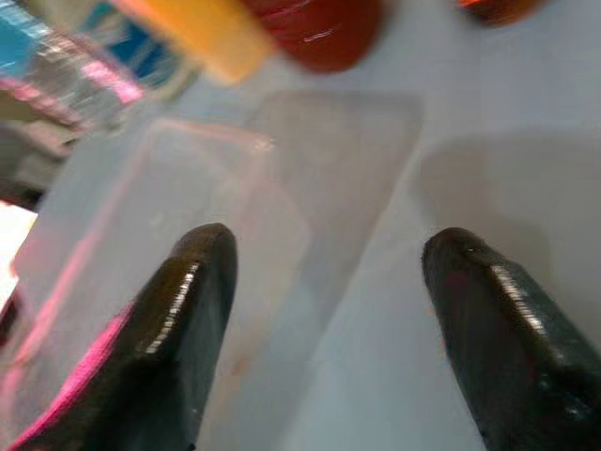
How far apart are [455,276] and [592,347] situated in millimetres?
28

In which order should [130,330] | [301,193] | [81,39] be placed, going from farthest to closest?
[81,39] > [301,193] > [130,330]

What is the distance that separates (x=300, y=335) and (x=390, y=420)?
0.145 feet

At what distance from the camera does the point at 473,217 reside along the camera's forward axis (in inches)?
4.53

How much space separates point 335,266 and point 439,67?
0.284 feet

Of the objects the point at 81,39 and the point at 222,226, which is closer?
the point at 222,226

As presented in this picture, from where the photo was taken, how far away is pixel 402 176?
13.8cm

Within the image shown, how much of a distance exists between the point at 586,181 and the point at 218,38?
19.5 centimetres

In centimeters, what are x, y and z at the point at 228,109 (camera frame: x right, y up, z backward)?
(-4.5, 7.0, -23.6)

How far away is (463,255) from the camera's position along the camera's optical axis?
0.267ft

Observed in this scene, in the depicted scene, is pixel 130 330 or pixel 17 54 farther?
pixel 17 54

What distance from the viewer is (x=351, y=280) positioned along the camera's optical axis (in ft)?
0.445

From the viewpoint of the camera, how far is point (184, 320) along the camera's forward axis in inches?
2.44

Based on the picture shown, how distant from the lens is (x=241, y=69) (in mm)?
234

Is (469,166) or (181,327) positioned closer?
(181,327)

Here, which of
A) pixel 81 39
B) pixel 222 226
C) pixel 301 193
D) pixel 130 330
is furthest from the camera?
pixel 81 39

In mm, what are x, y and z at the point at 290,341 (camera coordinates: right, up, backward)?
(-4, -45, -141)

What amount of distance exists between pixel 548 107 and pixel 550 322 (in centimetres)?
8.2

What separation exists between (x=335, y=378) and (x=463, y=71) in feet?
0.387

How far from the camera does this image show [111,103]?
0.374 m

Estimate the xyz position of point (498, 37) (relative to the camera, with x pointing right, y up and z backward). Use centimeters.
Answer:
(7.0, 6.6, -13.3)

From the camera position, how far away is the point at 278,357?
0.141m

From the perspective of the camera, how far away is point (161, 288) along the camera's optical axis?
6.6 centimetres
